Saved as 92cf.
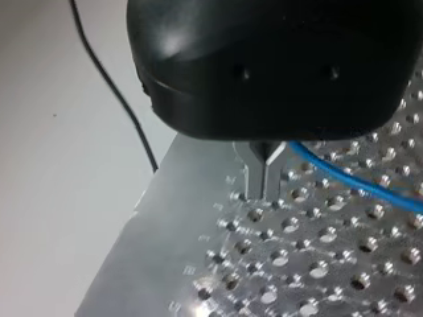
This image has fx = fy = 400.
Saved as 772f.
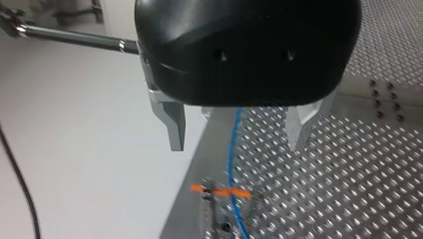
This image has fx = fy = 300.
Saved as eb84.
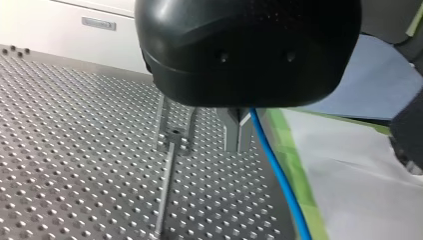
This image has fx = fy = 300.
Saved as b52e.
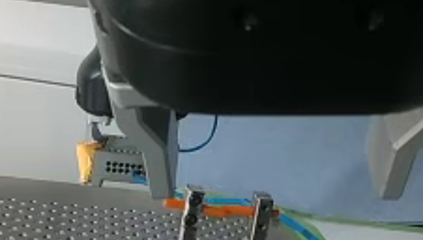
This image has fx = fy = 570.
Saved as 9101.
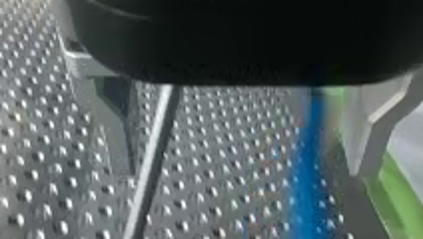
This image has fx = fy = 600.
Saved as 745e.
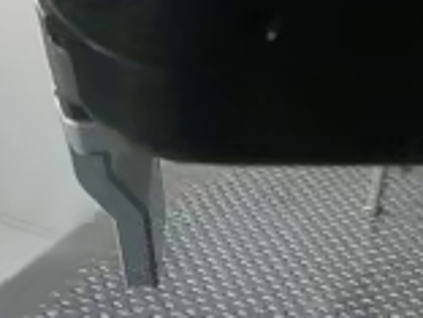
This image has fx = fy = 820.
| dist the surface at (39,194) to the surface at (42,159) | 100 millimeters |
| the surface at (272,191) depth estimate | 895 millimeters |
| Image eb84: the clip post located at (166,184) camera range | 274 millimeters |
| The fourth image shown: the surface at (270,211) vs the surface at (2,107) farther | The surface at (2,107) |
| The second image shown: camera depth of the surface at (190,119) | 504 millimeters |
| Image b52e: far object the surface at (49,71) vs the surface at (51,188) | The surface at (49,71) |
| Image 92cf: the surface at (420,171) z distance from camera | 217 millimeters |
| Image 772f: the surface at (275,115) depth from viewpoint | 464 millimeters |
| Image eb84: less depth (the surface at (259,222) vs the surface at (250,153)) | The surface at (259,222) |
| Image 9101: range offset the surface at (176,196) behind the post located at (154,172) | 98 millimeters |
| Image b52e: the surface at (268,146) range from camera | 886 millimeters |
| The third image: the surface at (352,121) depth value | 751 millimeters |
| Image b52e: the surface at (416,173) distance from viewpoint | 865 millimeters |
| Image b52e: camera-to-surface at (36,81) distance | 1063 millimeters |
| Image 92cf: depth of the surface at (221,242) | 219 millimeters |
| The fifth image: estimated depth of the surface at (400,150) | 510 millimeters |
